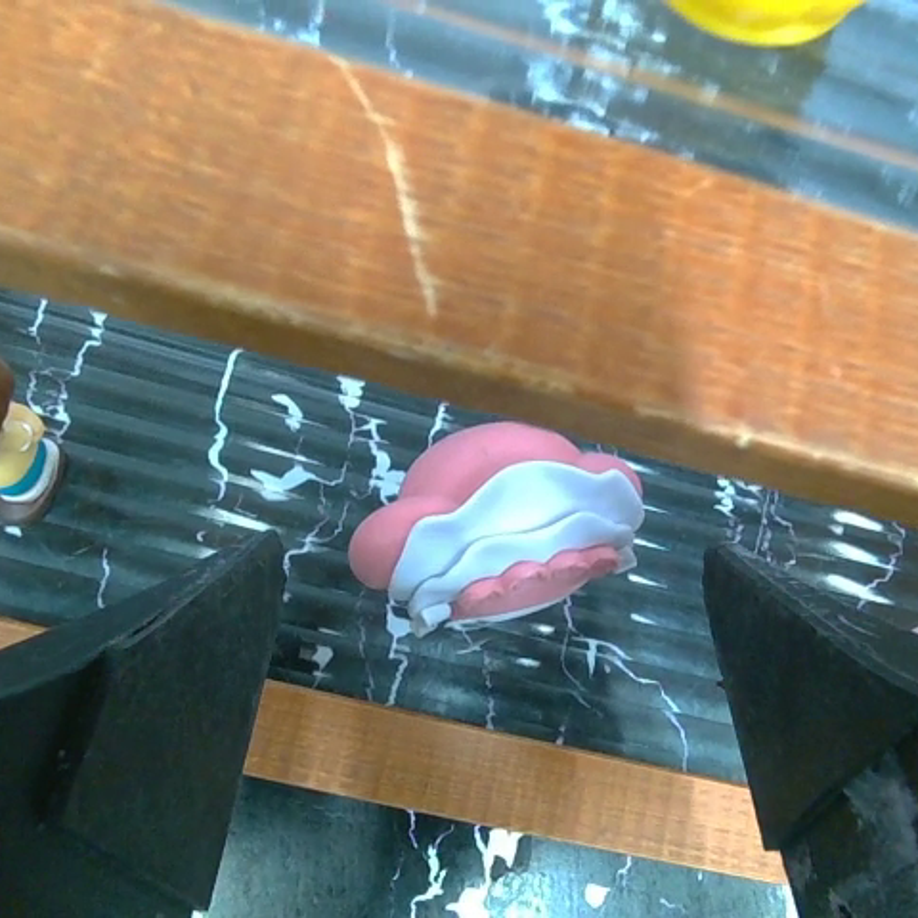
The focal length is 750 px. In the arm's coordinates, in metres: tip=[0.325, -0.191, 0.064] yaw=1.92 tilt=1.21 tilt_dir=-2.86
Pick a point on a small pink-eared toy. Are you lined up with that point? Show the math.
Small pink-eared toy: at (505, 517)
Spot straight below the gripper: (496, 562)
Offset right in the picture: about -0.001 m
Offset up in the picture: about 0.005 m
Picture right, in the arm's axes = (cos(yaw), sin(yaw)) = (cos(1.92), sin(1.92)) = (-0.342, 0.940)
Picture up, in the arm's axes = (-sin(yaw), cos(yaw)) = (-0.940, -0.342)
Move = offset right * picture right + offset up * picture up = -0.001 * (-0.342, 0.940) + 0.005 * (-0.940, -0.342) = (-0.004, -0.003) m
Target = tip + move = (0.325, -0.191) + (-0.004, -0.003) = (0.321, -0.194) m
Length of the move = sqrt((-0.004)^2 + (-0.003)^2) = 0.005 m
Lined up (within 0.02 m)? 0.005 < 0.02, so yes
